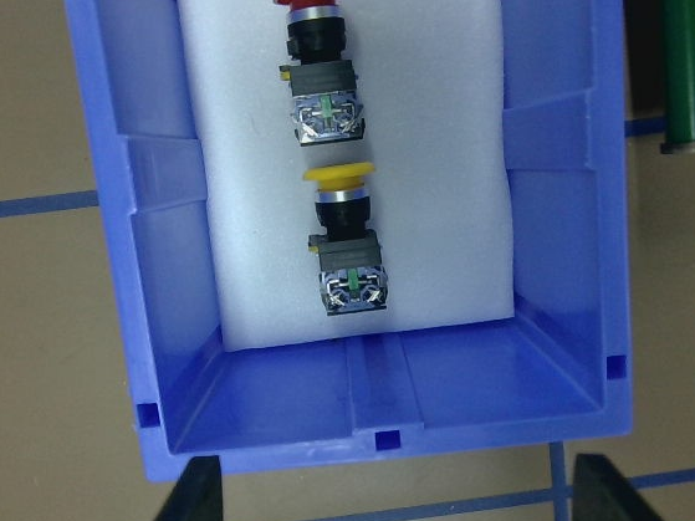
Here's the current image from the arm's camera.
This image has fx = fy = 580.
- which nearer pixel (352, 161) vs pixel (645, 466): Pixel (352, 161).
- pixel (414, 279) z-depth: 33.4 centimeters.
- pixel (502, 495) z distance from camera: 39.5 centimeters.
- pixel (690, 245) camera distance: 36.7 centimeters.
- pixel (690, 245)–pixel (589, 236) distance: 18.4 centimeters.
